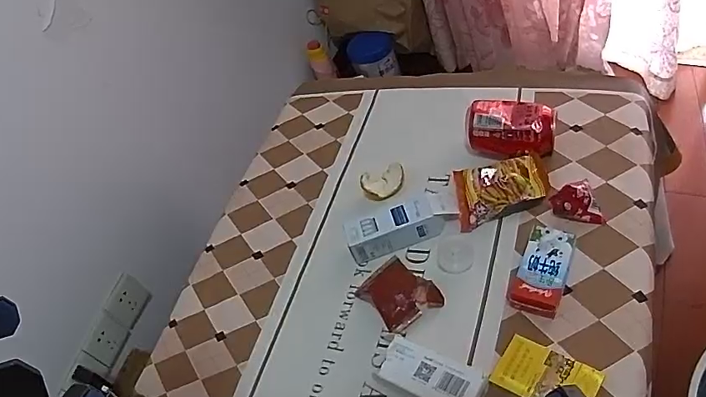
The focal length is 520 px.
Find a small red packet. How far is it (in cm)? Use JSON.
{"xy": [395, 290], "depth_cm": 56.2}
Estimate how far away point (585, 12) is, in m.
1.027
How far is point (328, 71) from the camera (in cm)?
137.6
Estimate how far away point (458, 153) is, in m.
0.646
